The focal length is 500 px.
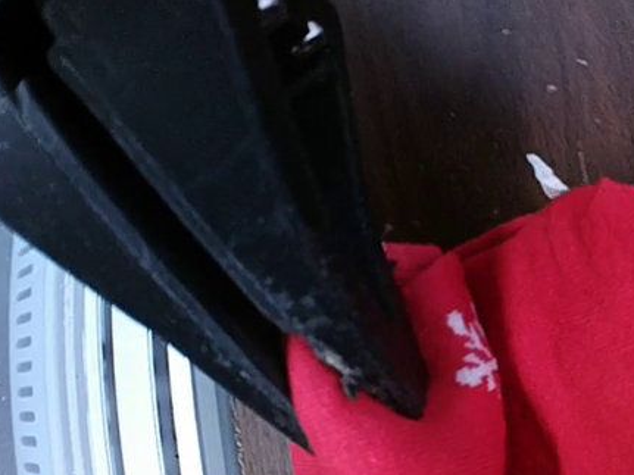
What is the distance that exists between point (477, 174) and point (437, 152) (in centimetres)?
1.2

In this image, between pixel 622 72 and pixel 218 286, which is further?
pixel 622 72

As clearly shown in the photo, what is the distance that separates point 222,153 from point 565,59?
92 mm

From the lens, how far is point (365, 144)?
12.7cm

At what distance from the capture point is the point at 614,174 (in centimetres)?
9.3

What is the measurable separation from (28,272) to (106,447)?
0.317 ft

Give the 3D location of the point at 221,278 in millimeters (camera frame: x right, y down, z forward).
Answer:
(-13, 5, 65)

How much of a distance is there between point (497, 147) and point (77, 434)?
17.4 centimetres

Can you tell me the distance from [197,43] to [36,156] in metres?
0.024

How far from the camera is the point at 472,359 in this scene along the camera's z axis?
7.7cm

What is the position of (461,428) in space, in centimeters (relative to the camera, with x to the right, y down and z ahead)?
(2.1, 2.9, 6.9)

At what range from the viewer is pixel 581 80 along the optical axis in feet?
0.329

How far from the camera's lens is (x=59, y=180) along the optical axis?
5.3cm

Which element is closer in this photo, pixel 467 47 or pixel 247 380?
pixel 247 380

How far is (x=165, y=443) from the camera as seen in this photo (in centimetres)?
14.6

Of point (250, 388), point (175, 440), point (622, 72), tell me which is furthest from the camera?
point (175, 440)

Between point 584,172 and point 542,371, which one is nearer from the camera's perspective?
point 542,371

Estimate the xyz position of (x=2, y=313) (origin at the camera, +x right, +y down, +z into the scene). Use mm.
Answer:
(-160, 37, 217)

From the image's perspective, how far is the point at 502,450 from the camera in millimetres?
69

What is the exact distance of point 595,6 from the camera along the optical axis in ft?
0.332

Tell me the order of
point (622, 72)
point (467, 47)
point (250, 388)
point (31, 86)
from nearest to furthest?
1. point (31, 86)
2. point (250, 388)
3. point (622, 72)
4. point (467, 47)

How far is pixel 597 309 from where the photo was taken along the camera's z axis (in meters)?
0.072

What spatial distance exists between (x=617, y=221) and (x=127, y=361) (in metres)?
0.151
